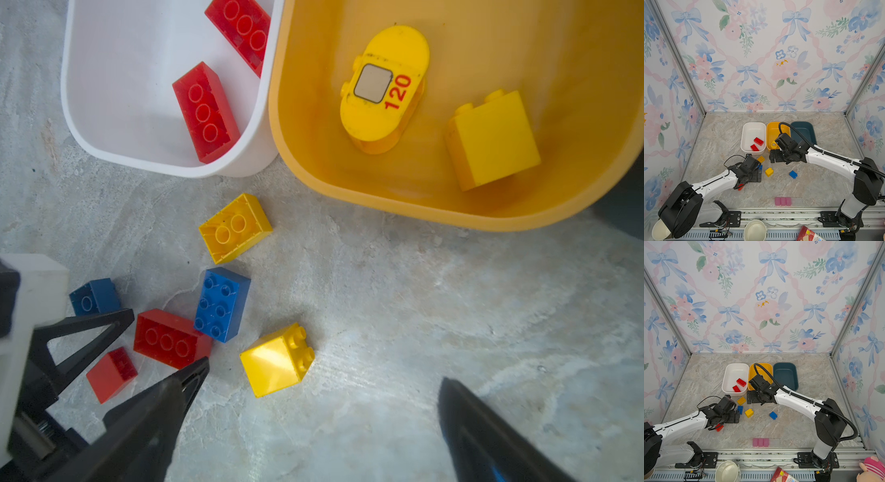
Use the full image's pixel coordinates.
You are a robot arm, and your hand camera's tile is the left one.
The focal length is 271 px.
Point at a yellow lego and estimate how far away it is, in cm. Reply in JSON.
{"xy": [492, 139], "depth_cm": 14.5}
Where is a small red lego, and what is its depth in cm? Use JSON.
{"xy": [112, 373], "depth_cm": 25.4}
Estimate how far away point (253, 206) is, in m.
0.20
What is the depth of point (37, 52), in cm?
29.4
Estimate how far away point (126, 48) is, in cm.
22.3
